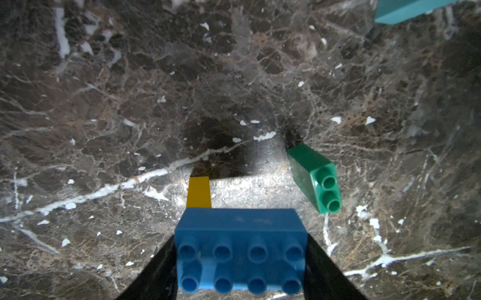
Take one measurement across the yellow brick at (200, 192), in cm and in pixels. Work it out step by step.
Physical span ≈ 1.6 cm
Edges: (187, 192), (210, 192)
Span in pixels = 210 − 187 = 23 px
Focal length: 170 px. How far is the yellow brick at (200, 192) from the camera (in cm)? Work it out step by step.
Depth = focal length × physical span / span in pixels = 170 × 1.6 / 23 = 11.8 cm
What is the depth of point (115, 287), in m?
0.16
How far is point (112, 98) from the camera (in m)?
0.12
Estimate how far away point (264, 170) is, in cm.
14.1
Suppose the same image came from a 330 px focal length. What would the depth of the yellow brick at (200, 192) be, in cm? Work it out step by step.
Depth = focal length × physical span / span in pixels = 330 × 1.6 / 23 = 23.0 cm
